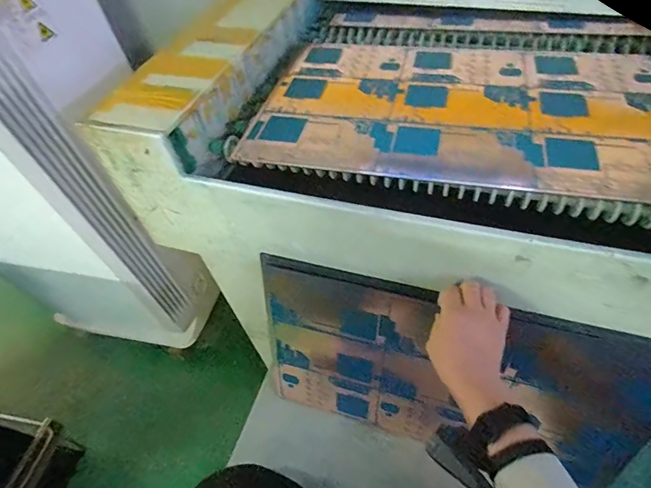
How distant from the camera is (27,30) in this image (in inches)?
30.85

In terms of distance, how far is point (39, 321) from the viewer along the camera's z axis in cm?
165.5

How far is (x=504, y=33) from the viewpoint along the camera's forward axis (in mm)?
770

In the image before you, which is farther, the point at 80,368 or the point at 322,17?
the point at 80,368

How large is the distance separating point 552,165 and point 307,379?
1.878ft

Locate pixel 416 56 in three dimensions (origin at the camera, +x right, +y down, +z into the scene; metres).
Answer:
(0.170, -0.347, 0.729)

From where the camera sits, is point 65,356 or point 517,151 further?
point 65,356

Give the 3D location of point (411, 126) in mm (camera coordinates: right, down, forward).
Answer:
(130, -178, 593)

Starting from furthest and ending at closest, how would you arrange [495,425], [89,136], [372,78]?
[372,78], [89,136], [495,425]

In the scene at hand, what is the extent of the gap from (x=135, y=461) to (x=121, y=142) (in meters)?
1.508

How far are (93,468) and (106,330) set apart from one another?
0.523 meters

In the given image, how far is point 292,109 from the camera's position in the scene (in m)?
0.649

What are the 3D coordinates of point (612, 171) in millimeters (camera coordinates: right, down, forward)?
(368, -93, 491)

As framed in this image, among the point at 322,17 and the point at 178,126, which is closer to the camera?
the point at 178,126

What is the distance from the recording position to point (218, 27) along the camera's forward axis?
0.718 metres

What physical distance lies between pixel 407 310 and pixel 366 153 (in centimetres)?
24.7

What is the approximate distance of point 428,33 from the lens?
0.802 m

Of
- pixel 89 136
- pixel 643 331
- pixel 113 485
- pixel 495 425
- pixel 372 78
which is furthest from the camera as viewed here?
pixel 113 485

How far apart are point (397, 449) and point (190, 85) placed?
0.807 meters

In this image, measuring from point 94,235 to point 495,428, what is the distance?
4.130 ft

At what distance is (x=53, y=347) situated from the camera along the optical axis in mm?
1659

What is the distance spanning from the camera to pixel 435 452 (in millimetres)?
415

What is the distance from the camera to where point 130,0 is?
4.151 ft
